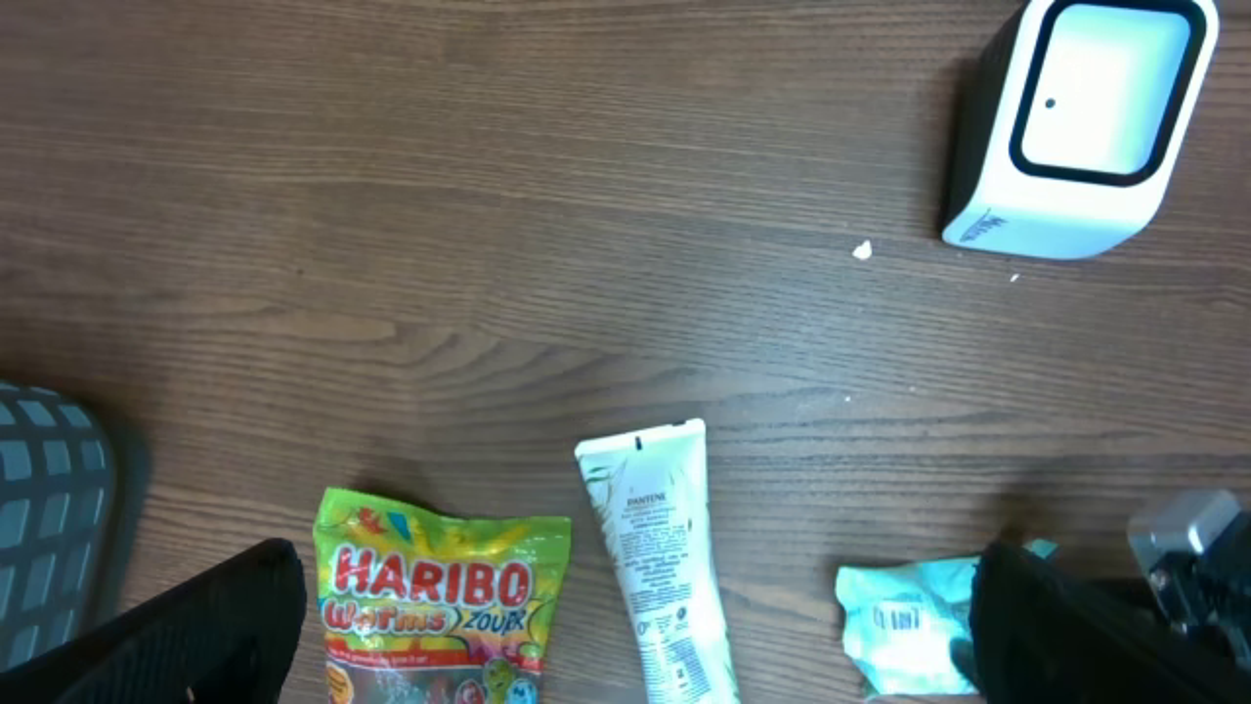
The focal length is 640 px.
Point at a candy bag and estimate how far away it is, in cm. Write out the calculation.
Location: (436, 585)
Edges: (319, 596), (558, 596)
Apparent size = 558 − 319 = 239 px
Real size ≈ 12.9 cm
Depth = focal length × real size ÷ apparent size = 640 × 12.9 ÷ 239 = 34.5 cm
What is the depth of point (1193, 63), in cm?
29.7
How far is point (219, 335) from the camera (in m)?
0.40
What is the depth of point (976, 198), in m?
0.33
